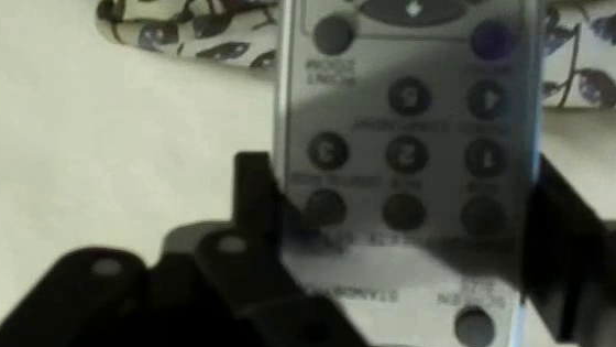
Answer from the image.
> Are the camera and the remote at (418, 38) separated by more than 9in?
no
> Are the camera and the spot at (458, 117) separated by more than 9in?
no
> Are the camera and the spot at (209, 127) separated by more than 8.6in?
yes
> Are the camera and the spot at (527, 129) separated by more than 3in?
yes
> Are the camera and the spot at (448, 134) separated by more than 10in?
no
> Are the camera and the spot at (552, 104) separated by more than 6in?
yes
